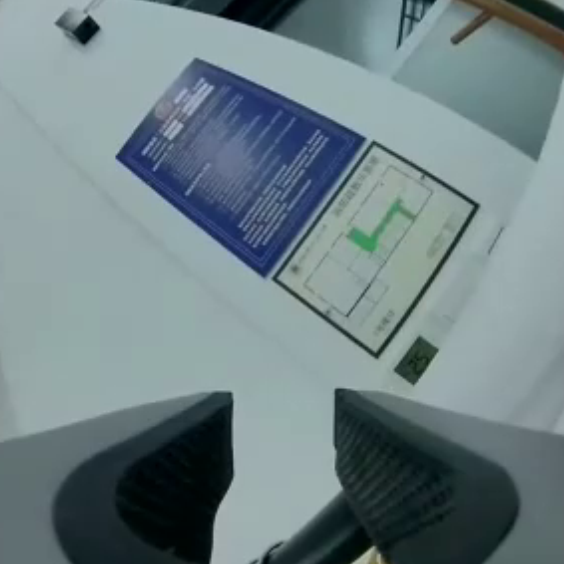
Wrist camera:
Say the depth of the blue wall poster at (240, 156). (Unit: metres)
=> approximately 0.546m
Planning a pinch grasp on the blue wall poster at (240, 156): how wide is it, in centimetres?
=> approximately 29.3cm
